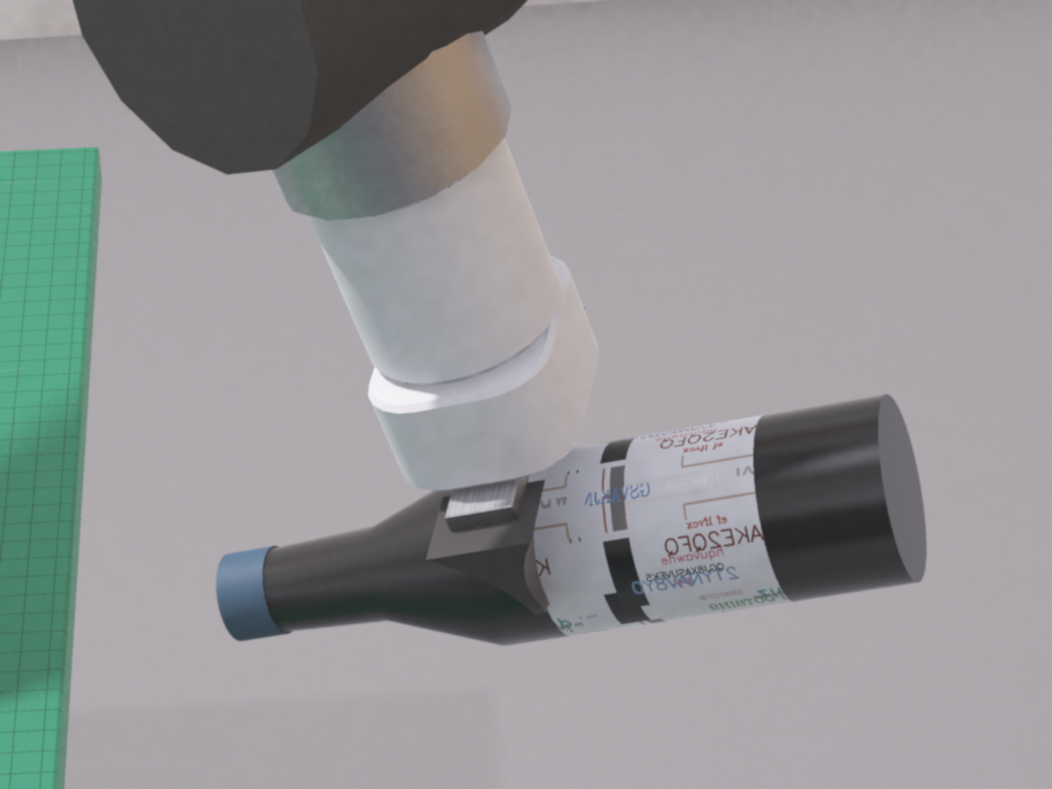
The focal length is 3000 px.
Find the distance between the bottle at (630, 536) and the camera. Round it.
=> 0.9 meters.
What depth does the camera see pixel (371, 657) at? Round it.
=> 2.7 meters.
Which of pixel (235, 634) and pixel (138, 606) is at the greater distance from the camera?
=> Pixel (138, 606).
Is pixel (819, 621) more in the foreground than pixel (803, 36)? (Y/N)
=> Y.
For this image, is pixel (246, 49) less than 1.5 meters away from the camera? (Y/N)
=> Y.
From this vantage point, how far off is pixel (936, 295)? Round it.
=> 3.1 meters.
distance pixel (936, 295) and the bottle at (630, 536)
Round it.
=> 2.2 meters.
